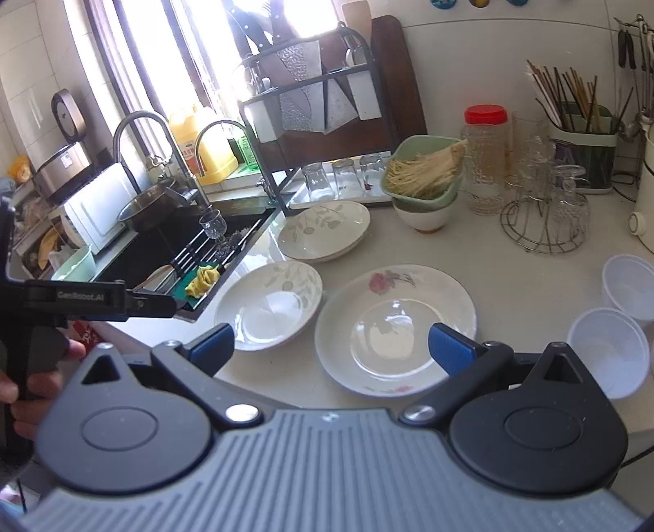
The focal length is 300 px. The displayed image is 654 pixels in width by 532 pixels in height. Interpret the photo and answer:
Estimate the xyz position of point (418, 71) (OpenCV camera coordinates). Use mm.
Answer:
(187, -384, 545)

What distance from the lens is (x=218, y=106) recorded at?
0.898 meters

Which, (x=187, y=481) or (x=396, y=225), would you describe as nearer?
(x=187, y=481)

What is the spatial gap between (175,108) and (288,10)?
655 mm

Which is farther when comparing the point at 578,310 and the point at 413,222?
the point at 413,222

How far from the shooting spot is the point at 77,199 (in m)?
0.831

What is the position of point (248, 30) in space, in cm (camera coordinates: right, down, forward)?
(-15.9, -42.1, 44.8)

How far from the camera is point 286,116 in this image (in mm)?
570

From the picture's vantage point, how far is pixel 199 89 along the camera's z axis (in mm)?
864

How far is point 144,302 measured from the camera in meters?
0.210

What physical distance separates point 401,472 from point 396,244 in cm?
49.9

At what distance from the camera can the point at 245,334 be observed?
44.9 centimetres

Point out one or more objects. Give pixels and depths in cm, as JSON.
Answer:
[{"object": "rose-patterned plate", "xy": [395, 327], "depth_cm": 38.2}, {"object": "white bowl", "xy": [421, 219], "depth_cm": 47.3}]

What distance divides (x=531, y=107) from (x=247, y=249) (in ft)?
2.315

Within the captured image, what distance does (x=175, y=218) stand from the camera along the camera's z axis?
103.2 cm

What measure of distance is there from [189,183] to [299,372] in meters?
0.744

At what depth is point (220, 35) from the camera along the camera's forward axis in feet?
2.415
